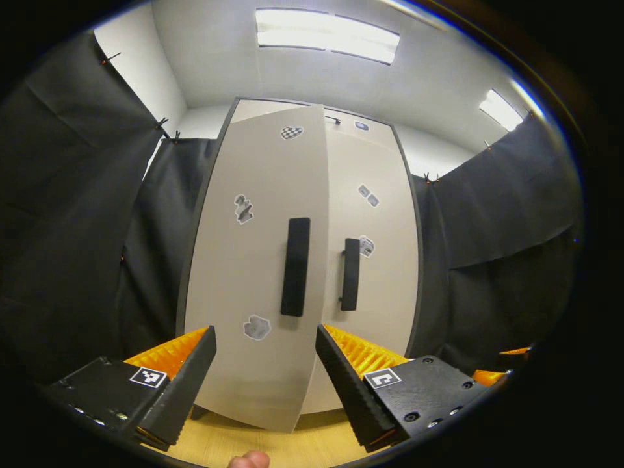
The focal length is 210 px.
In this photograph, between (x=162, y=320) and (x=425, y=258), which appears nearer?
(x=162, y=320)

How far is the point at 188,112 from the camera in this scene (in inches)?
59.52

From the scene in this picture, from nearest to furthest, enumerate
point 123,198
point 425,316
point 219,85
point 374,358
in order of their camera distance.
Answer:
1. point 374,358
2. point 123,198
3. point 425,316
4. point 219,85

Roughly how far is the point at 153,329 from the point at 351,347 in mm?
769

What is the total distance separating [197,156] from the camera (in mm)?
666

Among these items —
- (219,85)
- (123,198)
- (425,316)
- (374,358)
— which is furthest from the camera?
(219,85)

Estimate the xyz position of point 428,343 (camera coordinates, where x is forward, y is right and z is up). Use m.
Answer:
(0.679, 0.530, -0.520)

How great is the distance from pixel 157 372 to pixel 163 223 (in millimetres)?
709

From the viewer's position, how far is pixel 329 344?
4.58 inches

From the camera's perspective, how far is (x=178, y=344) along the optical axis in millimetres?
92

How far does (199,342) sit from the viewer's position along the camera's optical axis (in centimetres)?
10.1

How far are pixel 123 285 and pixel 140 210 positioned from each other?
12.73 inches

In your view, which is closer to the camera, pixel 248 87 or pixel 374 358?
pixel 374 358

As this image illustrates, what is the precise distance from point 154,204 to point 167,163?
19.9cm

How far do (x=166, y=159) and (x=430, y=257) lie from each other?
1.163m

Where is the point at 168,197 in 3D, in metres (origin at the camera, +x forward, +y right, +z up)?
(0.611, -0.510, 0.156)

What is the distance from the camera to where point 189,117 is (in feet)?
4.941

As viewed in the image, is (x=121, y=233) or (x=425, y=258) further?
(x=425, y=258)

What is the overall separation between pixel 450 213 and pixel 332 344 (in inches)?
35.31

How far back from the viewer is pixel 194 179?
649 millimetres

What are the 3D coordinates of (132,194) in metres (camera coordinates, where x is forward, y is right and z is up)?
(0.528, -0.631, 0.170)

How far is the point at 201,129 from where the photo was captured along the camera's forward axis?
59.23 inches

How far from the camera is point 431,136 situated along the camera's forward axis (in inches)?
67.29
